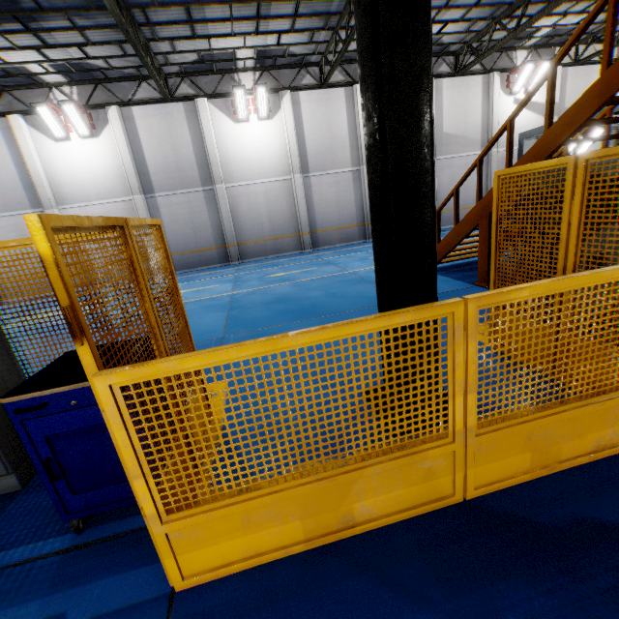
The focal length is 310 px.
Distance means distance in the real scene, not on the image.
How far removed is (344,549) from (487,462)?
3.76 ft

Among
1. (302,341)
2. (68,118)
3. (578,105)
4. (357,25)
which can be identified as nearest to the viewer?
(302,341)

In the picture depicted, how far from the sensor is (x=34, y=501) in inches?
109

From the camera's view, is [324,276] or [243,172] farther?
[243,172]

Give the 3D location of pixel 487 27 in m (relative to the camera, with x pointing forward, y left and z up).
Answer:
(14.43, -8.32, 13.14)

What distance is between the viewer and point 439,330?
71.6 inches

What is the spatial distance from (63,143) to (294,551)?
62.9 feet

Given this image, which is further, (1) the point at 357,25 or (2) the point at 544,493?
(1) the point at 357,25

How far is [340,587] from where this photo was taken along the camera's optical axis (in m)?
1.81

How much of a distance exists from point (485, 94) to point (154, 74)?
17.1 meters

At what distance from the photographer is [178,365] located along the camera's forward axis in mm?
1538

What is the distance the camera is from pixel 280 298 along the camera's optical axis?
8461 mm

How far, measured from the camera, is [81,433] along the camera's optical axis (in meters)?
2.20

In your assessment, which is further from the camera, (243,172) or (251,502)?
(243,172)

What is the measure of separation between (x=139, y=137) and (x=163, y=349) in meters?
16.6

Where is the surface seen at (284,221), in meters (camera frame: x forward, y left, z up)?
(17.23, 1.37, 4.87)

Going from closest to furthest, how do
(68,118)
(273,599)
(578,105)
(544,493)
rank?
1. (273,599)
2. (544,493)
3. (578,105)
4. (68,118)

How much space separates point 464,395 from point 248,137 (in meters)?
17.2

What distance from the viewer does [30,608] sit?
1935 millimetres

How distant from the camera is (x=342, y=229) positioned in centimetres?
1797

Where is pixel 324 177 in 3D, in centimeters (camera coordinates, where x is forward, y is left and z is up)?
(1702, -82, 726)

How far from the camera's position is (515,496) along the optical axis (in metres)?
2.18

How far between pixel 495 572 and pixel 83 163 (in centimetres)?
1946
